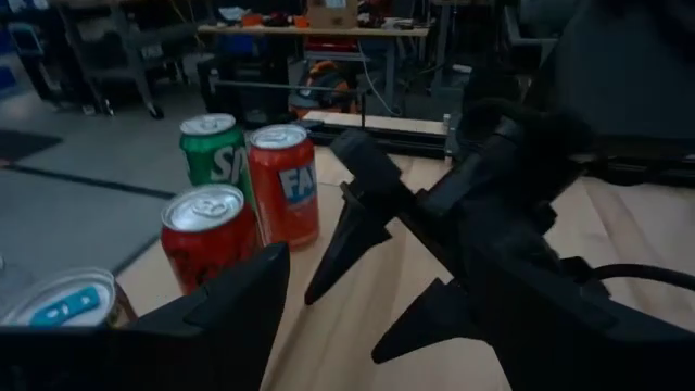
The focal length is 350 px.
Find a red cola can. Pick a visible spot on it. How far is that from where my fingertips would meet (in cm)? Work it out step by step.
Where the fingertips would meet: pixel (382, 260), depth ≈ 11.0 cm
Red cola can: pixel (209, 218), depth ≈ 22.8 cm
Forward = object depth - fingertip depth = 22.8 - 11.0 = 11.8 cm
Right of the fingertips ≈ -10.2 cm
Down from the fingertips ≈ -0.6 cm
Total distance = √(forward² + right² + down²) = √(11.8² + (-10.2)² + (-0.6)²) = 15.6 cm
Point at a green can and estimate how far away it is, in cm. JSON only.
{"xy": [213, 144], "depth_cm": 35.0}
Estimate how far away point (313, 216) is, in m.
0.372
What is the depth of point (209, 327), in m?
0.058
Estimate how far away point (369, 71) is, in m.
3.411
